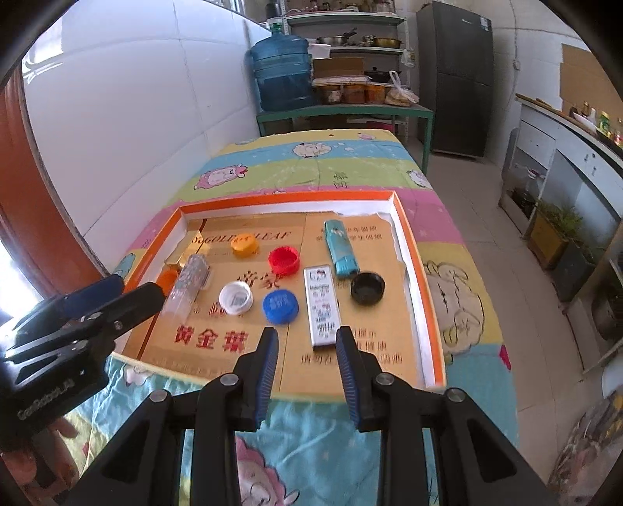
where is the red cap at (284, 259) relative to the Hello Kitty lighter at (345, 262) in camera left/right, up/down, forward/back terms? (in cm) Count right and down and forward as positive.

(-5.9, -0.4, 2.1)

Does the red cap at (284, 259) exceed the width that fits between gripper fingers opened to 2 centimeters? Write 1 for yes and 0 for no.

1

